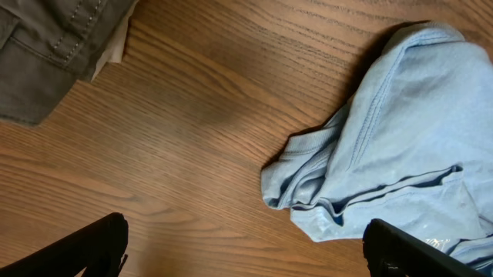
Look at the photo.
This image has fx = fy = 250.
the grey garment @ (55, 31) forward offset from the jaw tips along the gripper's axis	6 centimeters
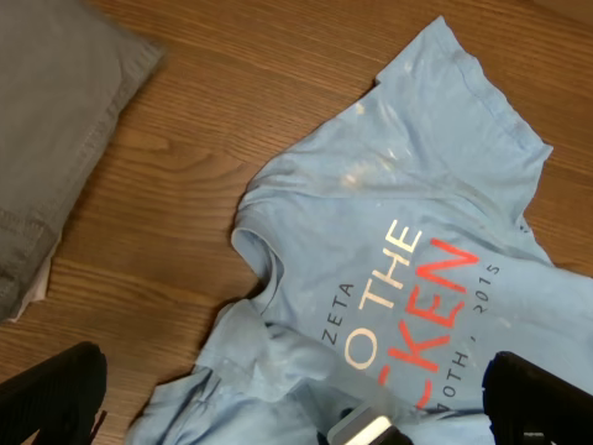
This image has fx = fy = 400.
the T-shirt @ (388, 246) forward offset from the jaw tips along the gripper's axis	27 centimeters
